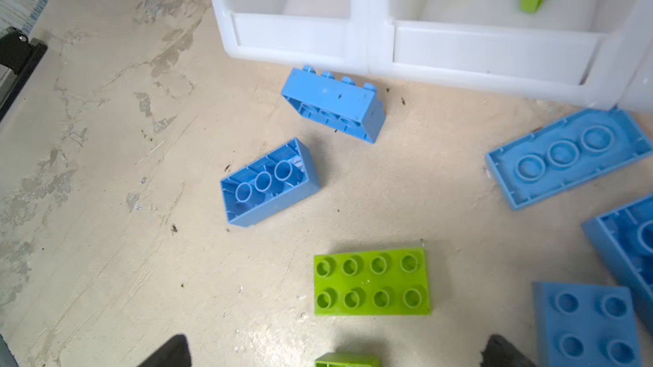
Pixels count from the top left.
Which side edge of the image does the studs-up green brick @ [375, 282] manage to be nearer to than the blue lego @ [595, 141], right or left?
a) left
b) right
a)

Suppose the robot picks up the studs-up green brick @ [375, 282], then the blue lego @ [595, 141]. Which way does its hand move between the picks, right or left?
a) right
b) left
a)

